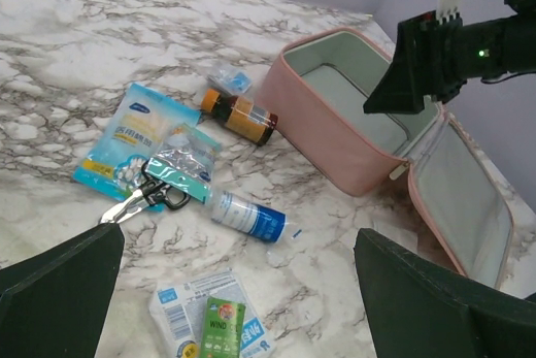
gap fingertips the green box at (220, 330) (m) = 0.221
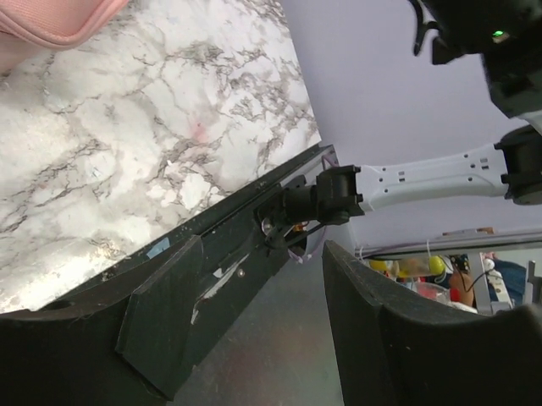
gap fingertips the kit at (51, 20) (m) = 0.191
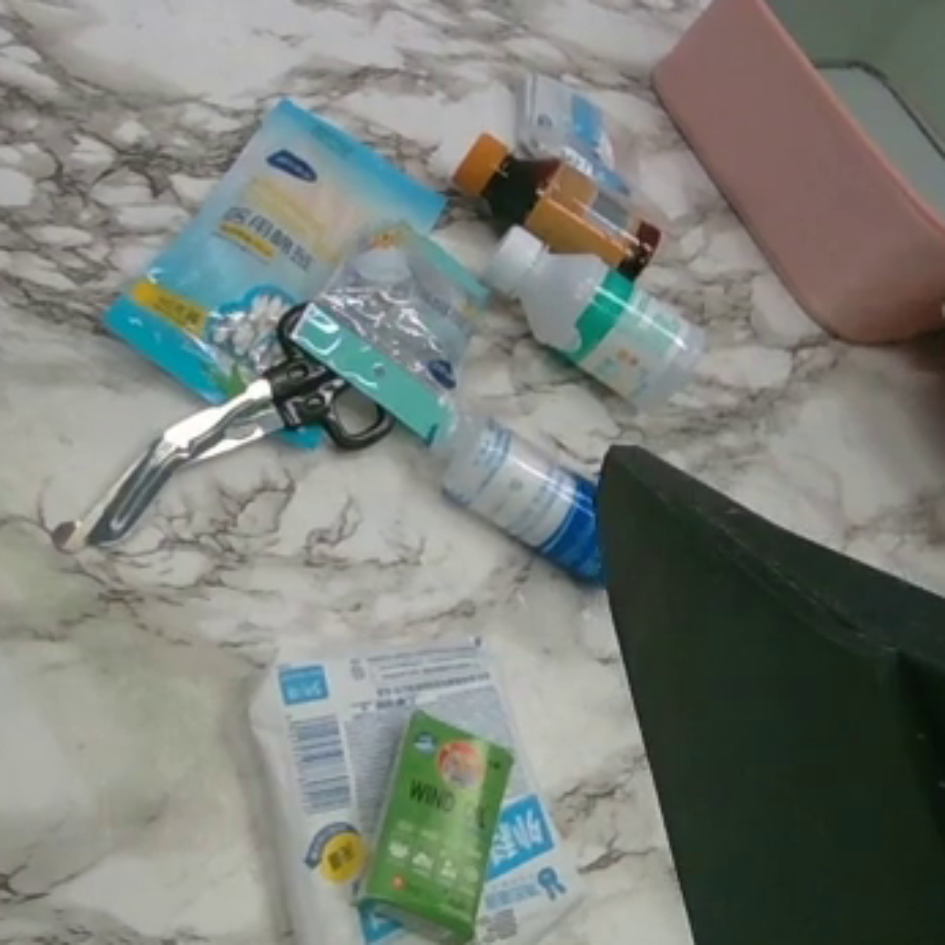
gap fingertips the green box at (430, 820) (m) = 0.213
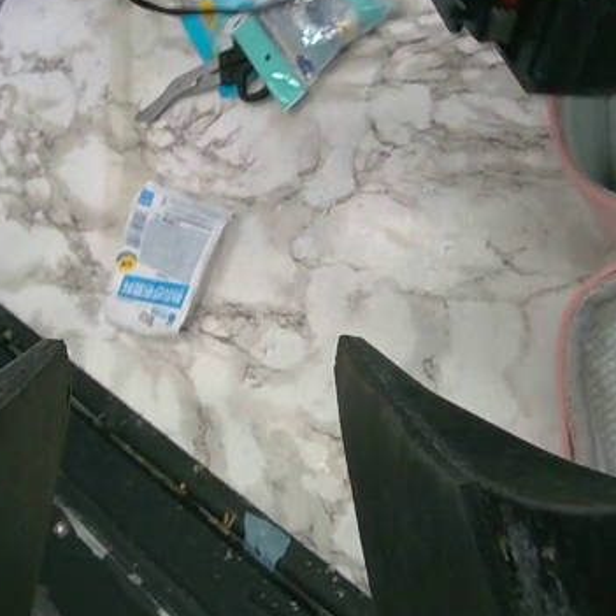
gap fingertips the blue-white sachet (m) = 0.345
